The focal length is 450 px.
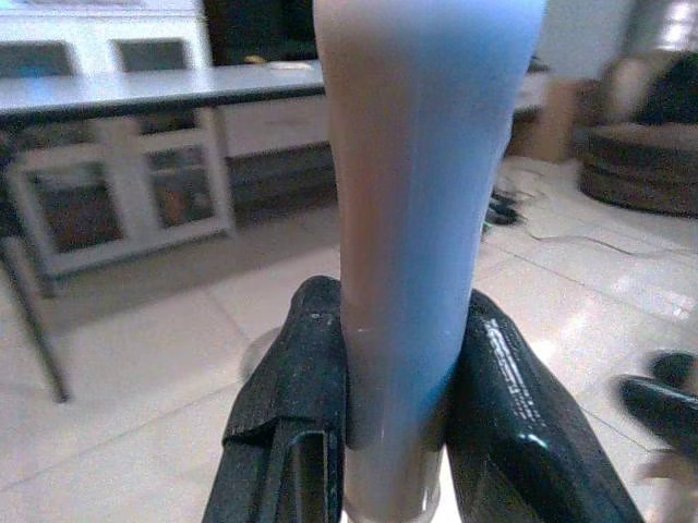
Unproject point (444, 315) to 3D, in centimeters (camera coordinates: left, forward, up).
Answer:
(-1.3, 6.4, -0.8)

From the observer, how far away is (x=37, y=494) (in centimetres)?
85.0

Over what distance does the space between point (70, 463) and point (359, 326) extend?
3.587ft

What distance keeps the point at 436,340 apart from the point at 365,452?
27mm

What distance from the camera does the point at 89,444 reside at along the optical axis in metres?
0.933

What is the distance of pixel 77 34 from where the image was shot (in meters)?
1.190

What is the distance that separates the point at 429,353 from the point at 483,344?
0.036 ft

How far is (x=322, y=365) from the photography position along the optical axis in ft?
0.210

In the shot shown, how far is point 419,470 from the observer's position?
0.083 m

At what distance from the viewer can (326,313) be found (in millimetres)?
76

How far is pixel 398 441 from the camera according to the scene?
7.6cm

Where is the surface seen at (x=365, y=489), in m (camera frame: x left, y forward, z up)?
(-0.003, 0.084, -0.043)

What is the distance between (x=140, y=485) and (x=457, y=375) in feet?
3.247

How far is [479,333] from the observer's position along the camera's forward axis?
0.239ft

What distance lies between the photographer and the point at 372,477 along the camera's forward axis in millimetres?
82

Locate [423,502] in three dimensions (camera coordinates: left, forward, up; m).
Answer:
(-0.015, 0.091, -0.050)

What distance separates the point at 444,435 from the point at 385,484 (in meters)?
0.015
